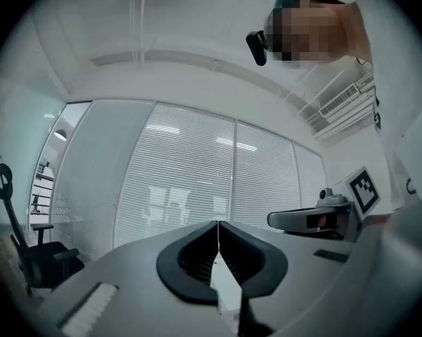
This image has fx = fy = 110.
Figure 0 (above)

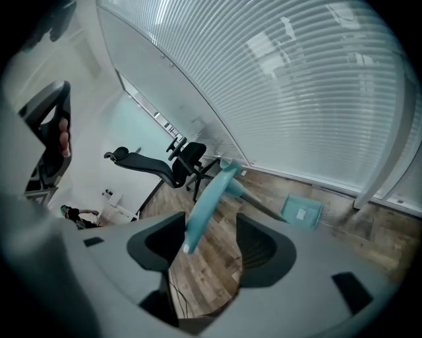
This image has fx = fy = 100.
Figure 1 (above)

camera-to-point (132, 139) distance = 1890 millimetres
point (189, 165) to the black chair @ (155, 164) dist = 413 millimetres
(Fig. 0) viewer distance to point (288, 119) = 1761 millimetres
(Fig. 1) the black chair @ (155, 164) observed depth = 991 millimetres
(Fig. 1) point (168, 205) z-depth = 1508 millimetres
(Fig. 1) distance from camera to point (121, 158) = 776 millimetres
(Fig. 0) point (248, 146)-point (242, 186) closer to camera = point (242, 186)
